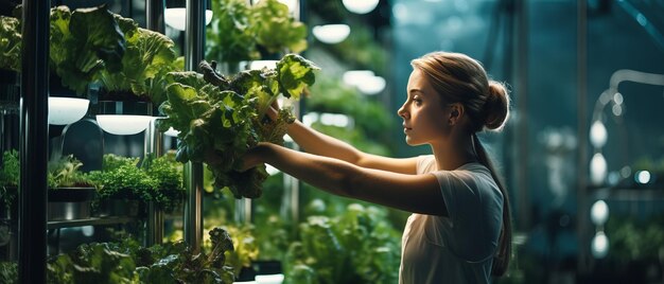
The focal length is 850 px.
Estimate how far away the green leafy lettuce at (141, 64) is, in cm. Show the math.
Opposite edges: (100, 79), (165, 98)
Real size ≈ 18.1 cm
Size in pixels = √((165 - 100)² + (98 - 79)²) = 68 px
Distance from the camera = focal length · real size / size in pixels = 850 · 18.1 / 68 = 226.3 cm
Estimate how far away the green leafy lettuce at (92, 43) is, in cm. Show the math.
Opposite edges: (82, 8), (82, 92)
Real size ≈ 19.9 cm
Size in pixels = 92 - 8 = 84 px
Distance from the camera = focal length · real size / size in pixels = 850 · 19.9 / 84 = 201.4 cm
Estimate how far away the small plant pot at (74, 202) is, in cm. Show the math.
Opposite edges: (47, 196), (94, 196)
Real size ≈ 11.7 cm
Size in pixels = 94 - 47 = 47 px
Distance from the camera = focal length · real size / size in pixels = 850 · 11.7 / 47 = 211.6 cm
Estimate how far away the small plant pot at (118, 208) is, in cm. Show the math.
Opposite edges: (99, 206), (139, 208)
Real size ≈ 11.0 cm
Size in pixels = √((139 - 99)² + (208 - 206)²) = 40 px
Distance from the camera = focal length · real size / size in pixels = 850 · 11.0 / 40 = 233.8 cm
